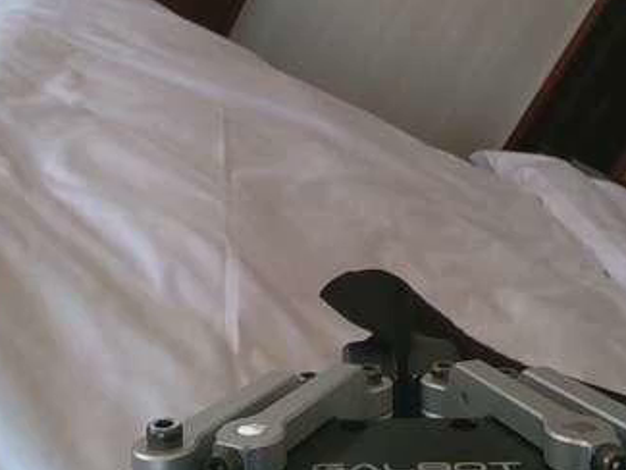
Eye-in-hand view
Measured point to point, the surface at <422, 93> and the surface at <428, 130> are 0.7 feet apart.
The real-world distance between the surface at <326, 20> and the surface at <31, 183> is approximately 9.5 feet.
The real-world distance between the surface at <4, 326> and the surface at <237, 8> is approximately 8.3 feet.
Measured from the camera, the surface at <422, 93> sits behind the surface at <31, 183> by 9.7 feet.
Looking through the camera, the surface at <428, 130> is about 12.2 feet away.
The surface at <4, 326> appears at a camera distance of 1.6 feet.
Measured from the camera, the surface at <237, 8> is 9.4 feet away.
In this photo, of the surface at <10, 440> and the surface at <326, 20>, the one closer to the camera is the surface at <10, 440>.
